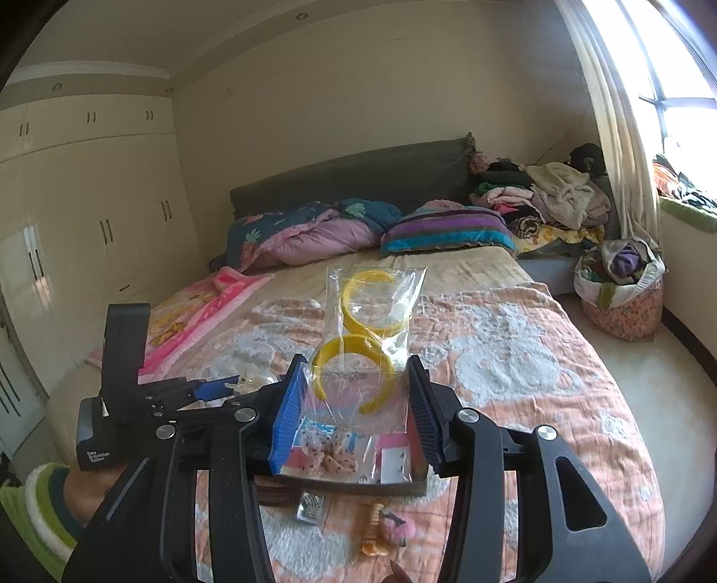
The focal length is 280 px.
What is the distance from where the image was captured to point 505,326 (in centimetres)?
57.5

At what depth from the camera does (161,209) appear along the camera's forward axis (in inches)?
87.31

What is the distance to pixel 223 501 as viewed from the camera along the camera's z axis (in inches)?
1.66

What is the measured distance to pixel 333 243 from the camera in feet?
4.723

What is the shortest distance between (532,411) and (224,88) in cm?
336.1

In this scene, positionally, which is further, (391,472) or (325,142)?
(325,142)

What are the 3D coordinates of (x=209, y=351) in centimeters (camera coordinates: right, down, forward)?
(-45.1, 17.6, 75.1)

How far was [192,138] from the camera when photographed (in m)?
2.305

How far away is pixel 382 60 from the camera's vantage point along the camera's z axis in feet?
5.708

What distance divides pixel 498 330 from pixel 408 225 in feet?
2.694

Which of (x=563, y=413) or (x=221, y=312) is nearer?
(x=563, y=413)

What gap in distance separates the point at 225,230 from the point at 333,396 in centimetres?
295.9

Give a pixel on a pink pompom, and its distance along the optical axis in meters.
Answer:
(390,529), 0.219 meters

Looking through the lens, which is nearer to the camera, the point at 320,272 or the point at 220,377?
the point at 220,377

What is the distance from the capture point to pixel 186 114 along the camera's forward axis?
220.2 centimetres

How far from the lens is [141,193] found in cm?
195.9

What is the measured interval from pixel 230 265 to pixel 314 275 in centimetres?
59.5

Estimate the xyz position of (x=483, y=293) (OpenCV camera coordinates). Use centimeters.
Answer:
(35.8, -0.2, 71.6)
